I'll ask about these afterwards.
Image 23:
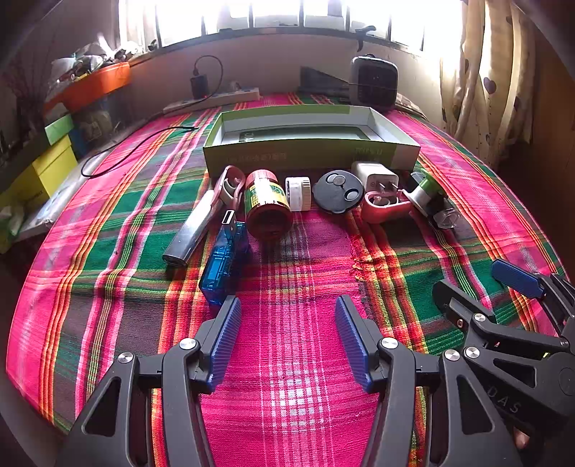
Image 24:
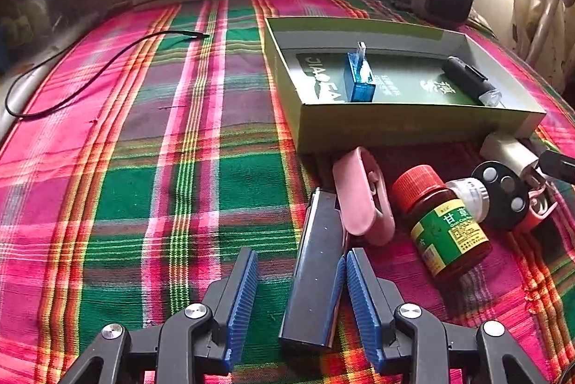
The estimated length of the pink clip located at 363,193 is 4.9 centimeters.
